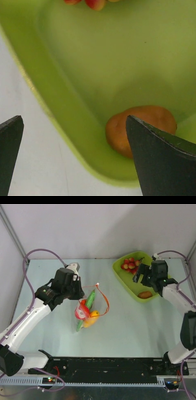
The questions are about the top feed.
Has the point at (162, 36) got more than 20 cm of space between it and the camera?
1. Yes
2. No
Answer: 1
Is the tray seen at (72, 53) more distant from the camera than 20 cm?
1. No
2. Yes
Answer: 2
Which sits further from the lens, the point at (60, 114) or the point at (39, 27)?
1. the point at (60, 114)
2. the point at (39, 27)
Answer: 2
